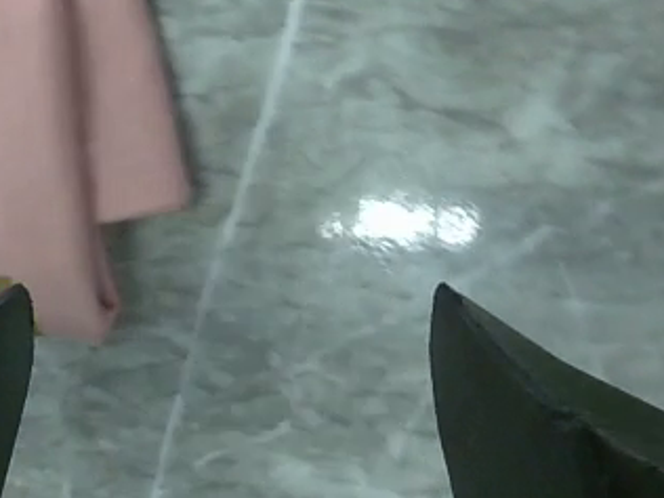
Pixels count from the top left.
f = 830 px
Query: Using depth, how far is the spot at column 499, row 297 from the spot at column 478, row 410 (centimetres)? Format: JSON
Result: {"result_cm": 11.2}
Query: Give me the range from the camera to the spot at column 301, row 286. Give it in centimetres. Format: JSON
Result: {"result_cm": 25.0}
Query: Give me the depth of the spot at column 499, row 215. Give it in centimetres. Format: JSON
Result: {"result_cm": 22.0}
